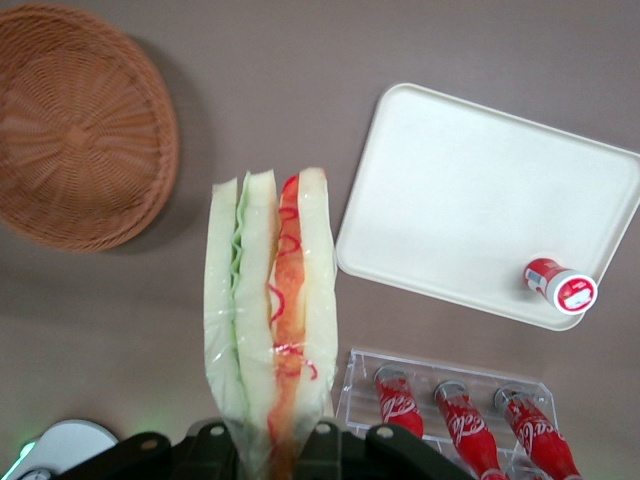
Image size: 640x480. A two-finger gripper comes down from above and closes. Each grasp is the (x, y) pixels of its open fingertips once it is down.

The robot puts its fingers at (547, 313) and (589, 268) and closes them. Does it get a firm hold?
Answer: Yes

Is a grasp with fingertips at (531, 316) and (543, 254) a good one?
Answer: No

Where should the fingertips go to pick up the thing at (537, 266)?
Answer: [[544, 309], [579, 263]]

